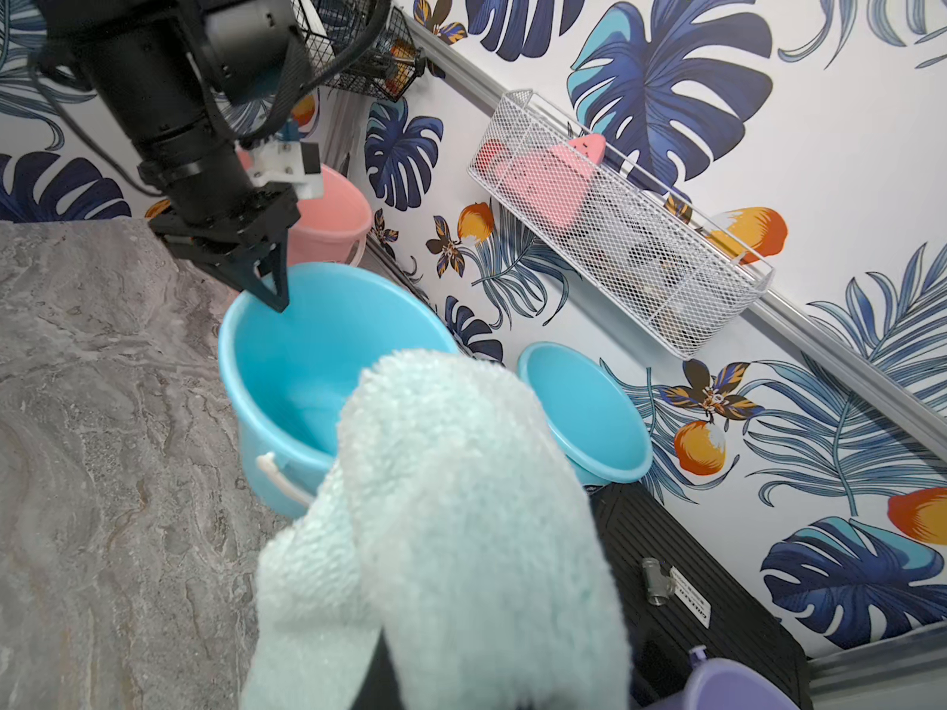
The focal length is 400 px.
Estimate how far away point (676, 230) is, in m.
0.519
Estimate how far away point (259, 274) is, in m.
0.348
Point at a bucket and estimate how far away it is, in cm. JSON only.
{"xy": [597, 428], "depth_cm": 61.1}
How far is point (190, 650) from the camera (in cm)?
35.3
